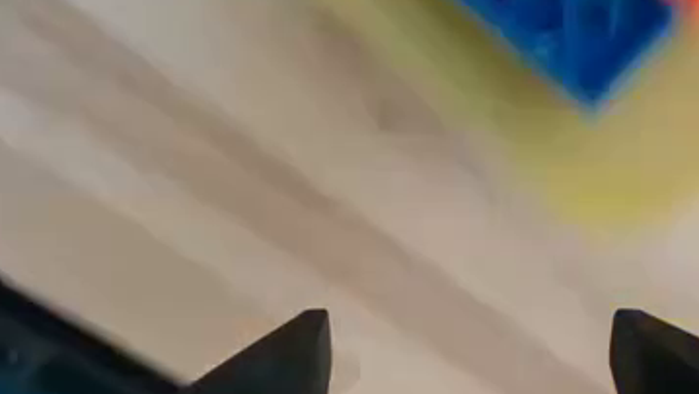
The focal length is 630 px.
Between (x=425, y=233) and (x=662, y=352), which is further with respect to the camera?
(x=425, y=233)

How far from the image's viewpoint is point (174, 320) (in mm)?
228

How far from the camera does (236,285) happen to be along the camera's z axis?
22.0cm

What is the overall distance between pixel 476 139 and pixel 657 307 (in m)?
0.087

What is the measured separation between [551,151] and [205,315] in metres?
0.130

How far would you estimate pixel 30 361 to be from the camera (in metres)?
0.221

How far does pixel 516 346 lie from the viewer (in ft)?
0.714

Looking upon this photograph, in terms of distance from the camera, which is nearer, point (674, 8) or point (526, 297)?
point (674, 8)

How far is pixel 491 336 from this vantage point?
21.7 centimetres

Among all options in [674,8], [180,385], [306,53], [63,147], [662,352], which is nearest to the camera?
[662,352]

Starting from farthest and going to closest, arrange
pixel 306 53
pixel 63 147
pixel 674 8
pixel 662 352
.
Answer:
pixel 63 147, pixel 306 53, pixel 674 8, pixel 662 352

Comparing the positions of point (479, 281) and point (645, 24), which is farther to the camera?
point (479, 281)

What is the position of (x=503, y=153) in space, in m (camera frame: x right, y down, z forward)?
(0.046, -0.013, 0.184)

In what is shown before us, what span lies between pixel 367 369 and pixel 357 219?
6.2cm

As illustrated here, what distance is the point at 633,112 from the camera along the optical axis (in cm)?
17.4

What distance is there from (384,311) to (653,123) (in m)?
0.105

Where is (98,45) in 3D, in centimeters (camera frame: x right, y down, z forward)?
(-6.8, -4.1, 18.7)

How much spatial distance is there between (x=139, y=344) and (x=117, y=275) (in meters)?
0.027

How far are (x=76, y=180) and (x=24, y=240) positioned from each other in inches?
1.16

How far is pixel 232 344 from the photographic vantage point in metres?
0.230

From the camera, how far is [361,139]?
188 millimetres

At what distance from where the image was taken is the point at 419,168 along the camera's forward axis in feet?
0.628

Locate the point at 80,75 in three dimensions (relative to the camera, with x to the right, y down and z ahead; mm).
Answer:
(-76, -34, 193)
